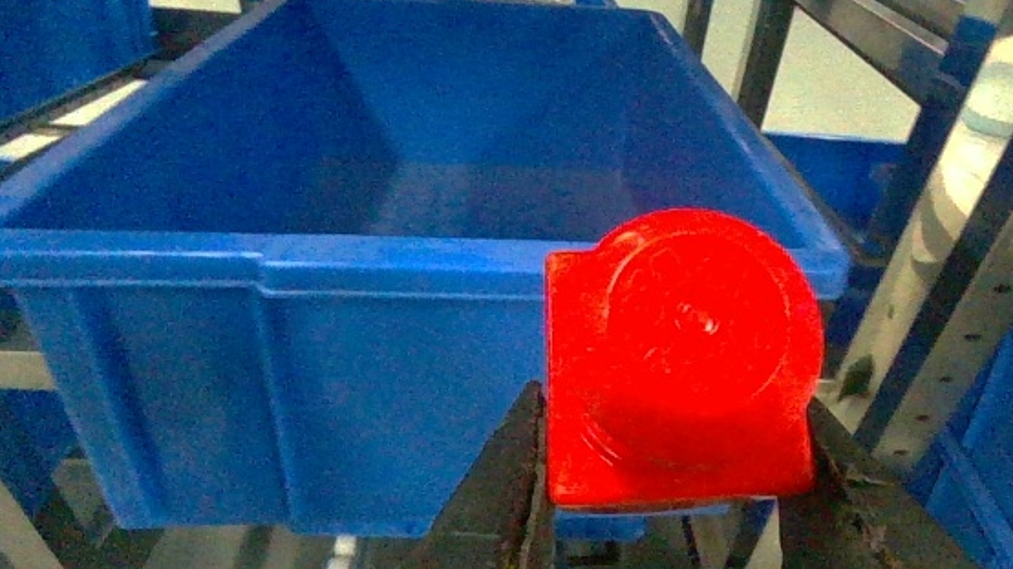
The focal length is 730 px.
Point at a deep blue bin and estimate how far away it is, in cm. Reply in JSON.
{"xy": [298, 308], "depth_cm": 28.1}
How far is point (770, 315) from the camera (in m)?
0.078
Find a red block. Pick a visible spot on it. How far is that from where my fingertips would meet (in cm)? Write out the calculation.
Where the fingertips would meet: at (663, 406), depth ≈ 10.1 cm
Red block: at (684, 324), depth ≈ 7.7 cm
Ahead = object depth − fingertip depth = 7.7 − 10.1 = -2.4 cm
Right of the fingertips ≈ 0.0 cm
Down from the fingertips ≈ -1.4 cm
Total distance = √(ahead² + right² + down²) = √((-2.4)² + 0.0² + (-1.4)²) = 2.8 cm
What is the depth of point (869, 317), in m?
0.495
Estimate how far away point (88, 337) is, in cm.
28.1
